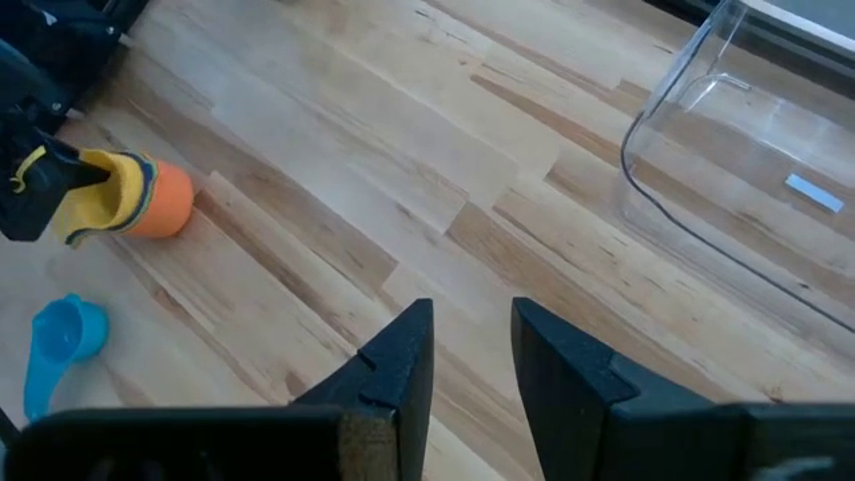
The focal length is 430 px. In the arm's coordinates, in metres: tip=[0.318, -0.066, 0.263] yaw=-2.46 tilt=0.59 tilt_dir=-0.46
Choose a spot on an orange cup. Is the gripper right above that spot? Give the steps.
Orange cup: at (164, 218)
Spot straight below the gripper: (533, 316)
Error right in the image ≈ -0.355 m
Error up in the image ≈ 0.096 m
Image right, in the arm's axes = (cos(yaw), sin(yaw)) = (cos(-2.46), sin(-2.46)) = (-0.777, -0.630)
Image up, in the arm's axes = (-sin(yaw), cos(yaw)) = (0.630, -0.777)
Move = error right * image right + error up * image up = -0.355 * (-0.777, -0.630) + 0.096 * (0.630, -0.777) = (0.336, 0.149) m
New position = tip + move = (0.318, -0.066) + (0.336, 0.149) = (0.654, 0.083) m
Distance to move = sqrt(0.336^2 + 0.149^2) = 0.368 m
Lined up (within 0.02 m)? 0.368 >= 0.02, so no
